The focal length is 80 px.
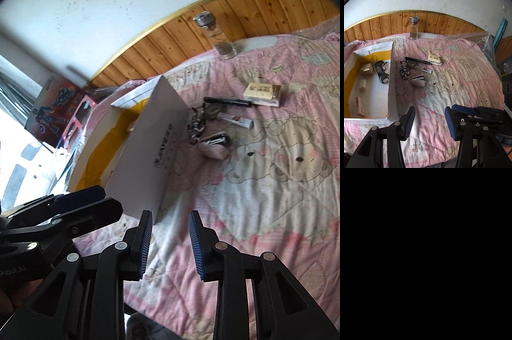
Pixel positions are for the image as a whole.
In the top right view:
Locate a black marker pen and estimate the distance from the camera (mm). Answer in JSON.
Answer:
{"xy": [417, 60], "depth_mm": 389}

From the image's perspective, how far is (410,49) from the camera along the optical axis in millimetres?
451

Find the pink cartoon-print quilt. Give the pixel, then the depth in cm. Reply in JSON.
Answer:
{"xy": [462, 82], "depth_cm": 37.0}

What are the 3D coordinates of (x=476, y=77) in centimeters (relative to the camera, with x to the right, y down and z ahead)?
(29.4, -4.5, 41.5)

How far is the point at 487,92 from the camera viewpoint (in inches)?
14.31

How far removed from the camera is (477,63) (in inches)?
19.88

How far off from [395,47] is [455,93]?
1.472ft

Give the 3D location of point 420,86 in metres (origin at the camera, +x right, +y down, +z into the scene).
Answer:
(-0.032, 0.012, 0.323)

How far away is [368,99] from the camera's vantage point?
0.836 feet

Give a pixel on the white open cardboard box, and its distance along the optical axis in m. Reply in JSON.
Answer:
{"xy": [390, 82], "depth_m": 0.188}

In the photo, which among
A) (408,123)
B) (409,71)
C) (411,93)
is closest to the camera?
(408,123)

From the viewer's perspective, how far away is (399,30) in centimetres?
51.6

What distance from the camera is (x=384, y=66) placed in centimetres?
34.5

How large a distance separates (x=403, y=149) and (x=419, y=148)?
0.051 m

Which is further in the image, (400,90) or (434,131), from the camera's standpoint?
(400,90)

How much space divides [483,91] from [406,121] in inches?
17.37

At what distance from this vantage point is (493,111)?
118mm

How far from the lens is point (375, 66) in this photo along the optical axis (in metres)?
0.336

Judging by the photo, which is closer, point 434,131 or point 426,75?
point 434,131

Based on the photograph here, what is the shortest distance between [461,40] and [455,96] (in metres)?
0.624

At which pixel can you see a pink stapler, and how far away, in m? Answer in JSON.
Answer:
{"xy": [417, 81], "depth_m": 0.313}
